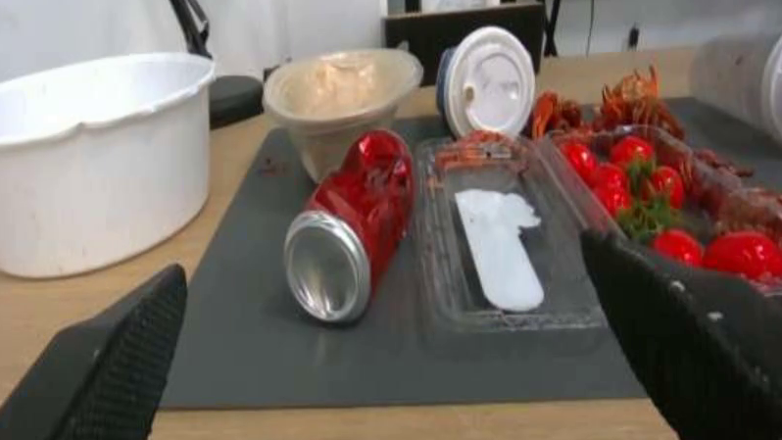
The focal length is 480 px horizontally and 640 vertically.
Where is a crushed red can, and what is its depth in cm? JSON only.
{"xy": [342, 239], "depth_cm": 26.6}
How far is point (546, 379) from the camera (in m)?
0.241
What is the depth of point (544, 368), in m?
0.246
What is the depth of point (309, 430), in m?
0.232
